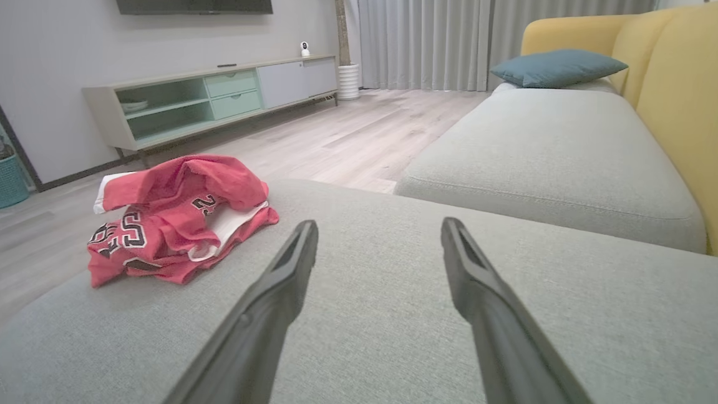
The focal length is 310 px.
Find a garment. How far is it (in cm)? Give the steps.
Position in the image: (196, 198)
Edge pixels: (163, 163), (191, 277)
Apparent size = √((191 − 163)² + (277 − 163)²) = 117 px
Actual size ≈ 14.1 cm
Distance = focal length × actual size / apparent size = 310 × 14.1 / 117 = 37.4 cm
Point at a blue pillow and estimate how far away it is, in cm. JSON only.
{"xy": [564, 67], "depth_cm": 141.5}
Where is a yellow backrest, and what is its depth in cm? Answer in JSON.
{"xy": [706, 102], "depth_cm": 60.5}
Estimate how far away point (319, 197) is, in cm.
53.4
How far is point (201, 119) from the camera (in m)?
2.196
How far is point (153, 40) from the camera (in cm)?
200.7
